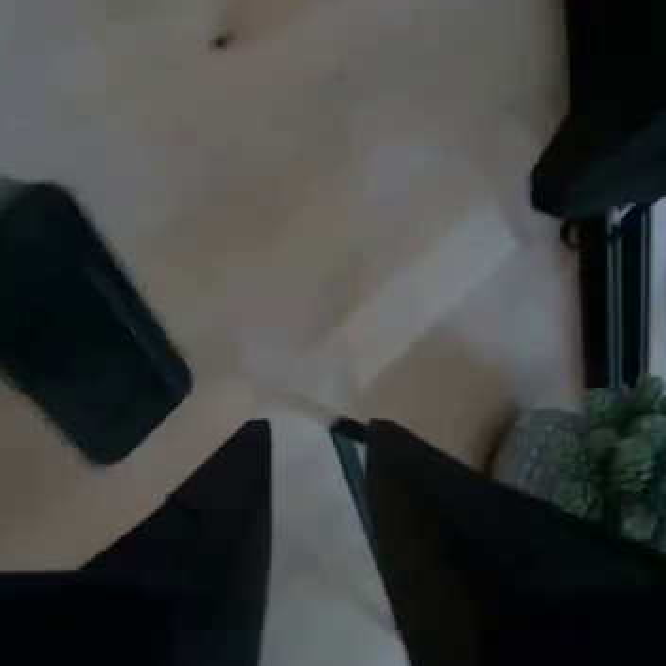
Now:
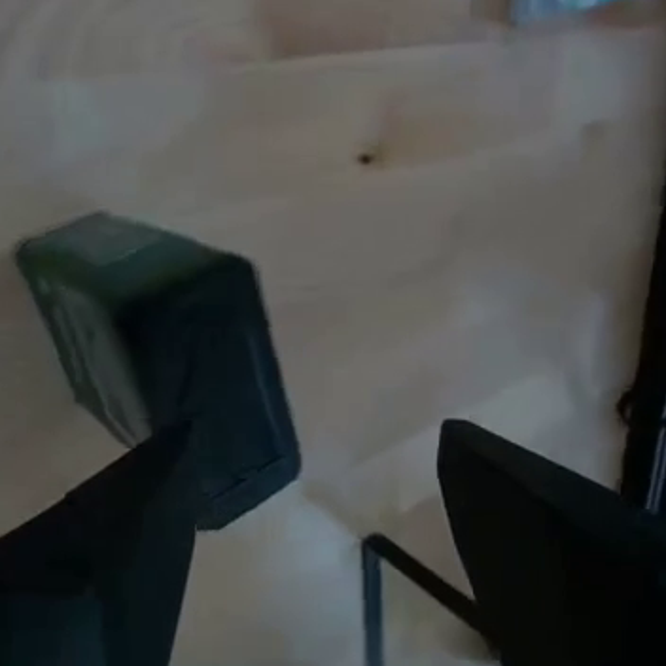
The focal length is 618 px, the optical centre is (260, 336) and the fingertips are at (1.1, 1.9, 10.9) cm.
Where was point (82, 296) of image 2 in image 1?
out of view
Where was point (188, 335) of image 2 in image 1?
[14, 279]
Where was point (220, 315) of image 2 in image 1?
[43, 255]
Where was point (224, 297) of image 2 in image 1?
[41, 235]
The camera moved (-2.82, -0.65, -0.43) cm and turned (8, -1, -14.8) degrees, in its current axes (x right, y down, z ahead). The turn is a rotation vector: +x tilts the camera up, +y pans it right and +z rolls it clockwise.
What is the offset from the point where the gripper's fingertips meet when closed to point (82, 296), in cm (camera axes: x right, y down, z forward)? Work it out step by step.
In image 1: out of view, so can't triangulate
Depth by eye: about 13.7 cm
Right of the camera = (x - centre x) * depth / focal length = (82 - 260) * 13.7 / 618 = -3.9 cm
Down from the camera = (y - centre y) * depth / focal length = (296 - 336) * 13.7 / 618 = -0.9 cm
Offset = (right, down, depth) - fingertips = (-3.9, -0.9, 13.7) - (1.1, 1.9, 10.9) = (-5.0, -2.8, 2.8) cm
If I closed now, would that point be between the fingertips? no
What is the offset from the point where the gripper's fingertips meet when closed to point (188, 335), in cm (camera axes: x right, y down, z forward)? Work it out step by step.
In image 1: (14, 279)
Lens distortion: small
Corrected for the turn = (14, 279) rotated by (-8, 1, 14.8) degrees = (40, 306)
Disparity in x = 40 - 188 = -148 px
Pixels from centre = 40 - 260 = -220 px
Depth = (focal length * move right - pixels from centre * move ahead) / disparity = (618 * (-2.82) - (-220) * (-0.43)) / (-148) = (-1742.76 - 94.6) / (-148) = -1837.36 / (-148) = 12.4 cm
Right of the camera = (x - centre x) * depth / focal length = (188 - 260) * 12.4 / 618 = -1.4 cm
Down from the camera = (y - centre y) * depth / focal length = (335 - 336) * 12.4 / 618 = 0.0 cm
Offset = (right, down, depth) - fingertips = (-1.4, 0.0, 12.4) - (1.1, 1.9, 10.9) = (-2.5, -1.9, 1.5) cm
If I closed now, would that point be between the fingertips? no
